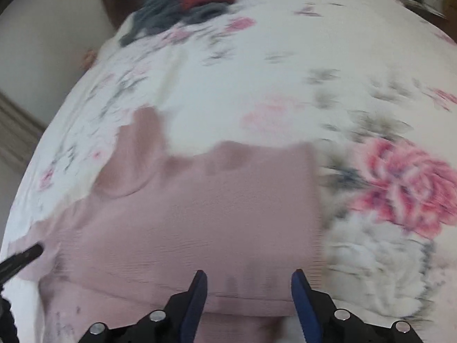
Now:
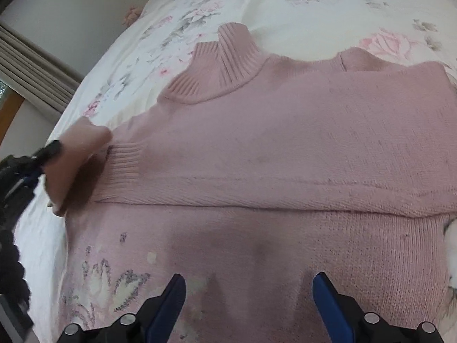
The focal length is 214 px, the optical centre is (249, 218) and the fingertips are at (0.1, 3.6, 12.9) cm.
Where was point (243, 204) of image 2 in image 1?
[142, 299]
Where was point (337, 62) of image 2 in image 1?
[209, 159]
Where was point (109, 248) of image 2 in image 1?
[71, 316]
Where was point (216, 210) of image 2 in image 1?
[130, 301]
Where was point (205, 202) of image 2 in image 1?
[122, 294]
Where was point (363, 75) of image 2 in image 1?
[225, 175]
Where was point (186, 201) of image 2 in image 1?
[111, 291]
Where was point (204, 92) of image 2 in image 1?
[121, 186]
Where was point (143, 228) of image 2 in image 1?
[89, 305]
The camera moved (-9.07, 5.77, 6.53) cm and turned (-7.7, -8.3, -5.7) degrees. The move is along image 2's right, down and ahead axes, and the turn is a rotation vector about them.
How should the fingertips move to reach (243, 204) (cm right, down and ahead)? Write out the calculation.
Match in image 1: (142, 299)
Lens distortion: too large to triangulate
Estimated depth ≈ 15.7 cm
Right of the camera = (x - centre x) · depth / focal length = (243 - 249) · 15.7 / 214 = -0.4 cm
Down from the camera = (y - centre y) · depth / focal length = (204 - 218) · 15.7 / 214 = -1.0 cm
From the fingertips = (right, down, depth) - fingertips = (-0.4, -1.0, 15.7) - (0.1, 3.6, 12.9) = (-0.5, -4.6, 2.8) cm
If I closed now, would that point be between the fingertips? no
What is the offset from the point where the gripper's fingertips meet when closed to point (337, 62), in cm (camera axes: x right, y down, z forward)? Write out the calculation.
Match in image 1: (209, 159)
Lens distortion: too large to triangulate
Estimated depth ≈ 15.9 cm
Right of the camera ≈ 8.9 cm
Down from the camera ≈ -15.9 cm
From the fingertips = (right, down, depth) - fingertips = (8.9, -15.9, 15.9) - (0.1, 3.6, 12.9) = (8.8, -19.5, 3.0) cm
If I closed now, would that point be between the fingertips? no
